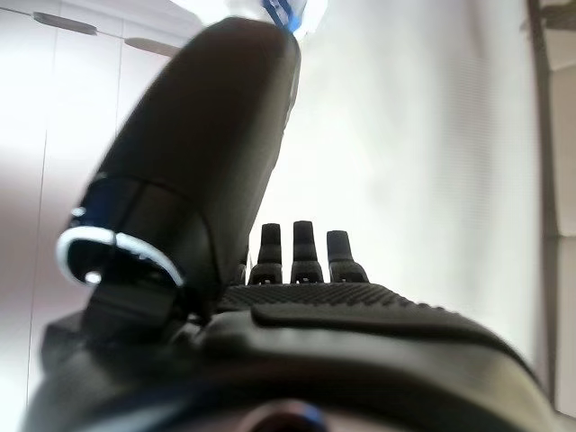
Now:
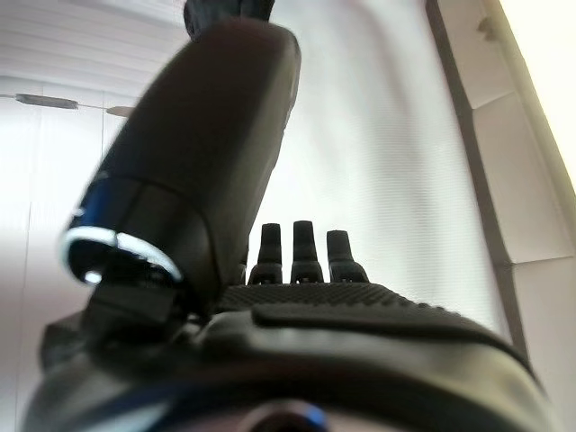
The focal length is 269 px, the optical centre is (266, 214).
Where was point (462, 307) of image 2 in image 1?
[504, 272]
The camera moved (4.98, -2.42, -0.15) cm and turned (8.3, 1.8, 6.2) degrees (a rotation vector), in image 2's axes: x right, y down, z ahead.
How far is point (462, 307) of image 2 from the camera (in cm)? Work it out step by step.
Match in image 1: (504, 272)
Lens distortion: small
With the camera's turn undone = (504, 272) rotated by (-8.3, -1.8, -6.2) degrees = (504, 286)
Disparity in x = 504 − 462 = 42 px
Pixels from centre = 504 − 266 = 238 px
Depth = (focal length × move right − pixels from centre × move ahead) / disparity = (269 × 4.98 − 238 × (-0.15)) / 42 = (1339.62 − (-35.7)) / 42 = 1375.32 / 42 = 32.7 cm
